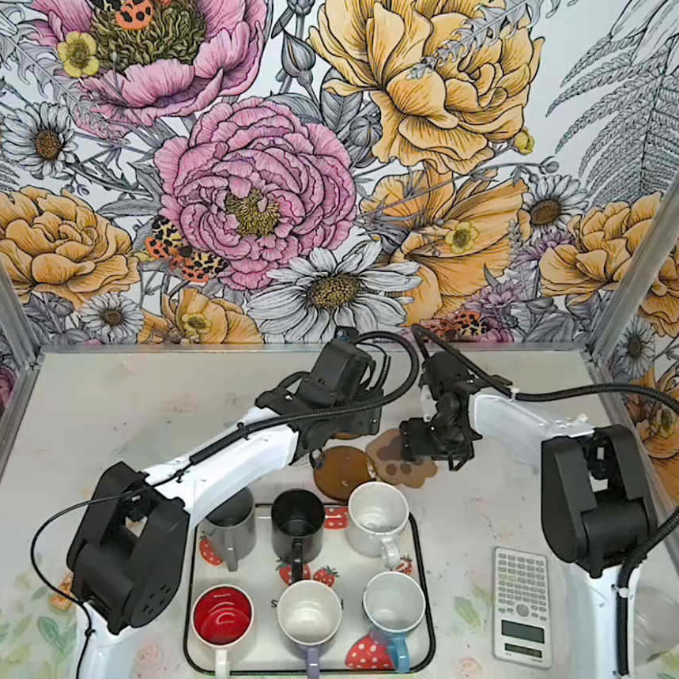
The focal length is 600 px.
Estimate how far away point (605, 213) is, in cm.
106.2
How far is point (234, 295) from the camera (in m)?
1.192
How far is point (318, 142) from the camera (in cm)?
96.5
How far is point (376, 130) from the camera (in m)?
0.951
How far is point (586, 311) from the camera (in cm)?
123.9
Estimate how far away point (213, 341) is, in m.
1.281
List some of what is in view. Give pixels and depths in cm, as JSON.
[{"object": "white strawberry tray", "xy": [341, 607], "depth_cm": 80.3}, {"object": "white mug blue handle", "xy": [393, 601], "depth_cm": 86.5}, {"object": "white calculator", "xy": [522, 618], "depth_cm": 86.8}, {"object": "red inside white mug", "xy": [222, 616], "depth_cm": 86.0}, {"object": "white mug purple handle", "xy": [308, 612], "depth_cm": 87.8}]
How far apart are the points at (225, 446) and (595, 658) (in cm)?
44.5
